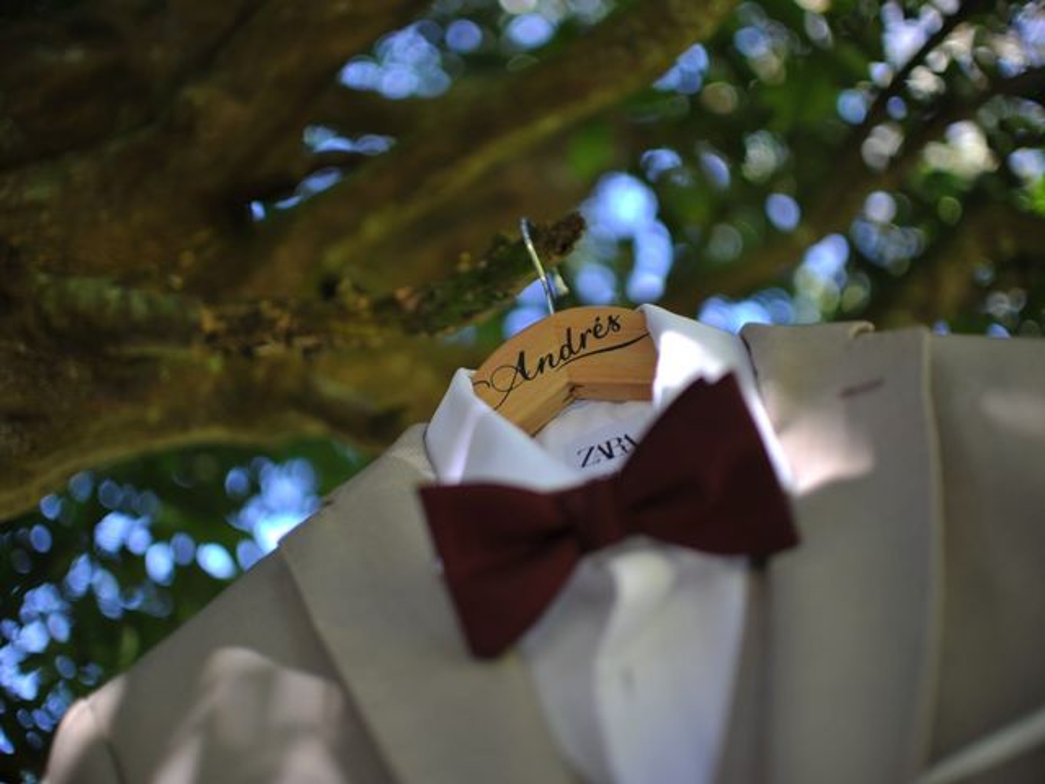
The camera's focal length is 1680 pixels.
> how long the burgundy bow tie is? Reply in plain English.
The overall length of the burgundy bow tie works out to 0.117 m.
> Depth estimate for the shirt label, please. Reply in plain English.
The z-distance from the camera to the shirt label is 0.679 m.
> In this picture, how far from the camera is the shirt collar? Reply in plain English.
By my estimate, the shirt collar is 0.618 m from the camera.
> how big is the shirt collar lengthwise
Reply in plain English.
The longest measurement of the shirt collar is around 0.126 m.
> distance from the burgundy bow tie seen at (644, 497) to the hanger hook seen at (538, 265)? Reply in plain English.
A straight line from the burgundy bow tie seen at (644, 497) to the hanger hook seen at (538, 265) would be 0.157 m long.
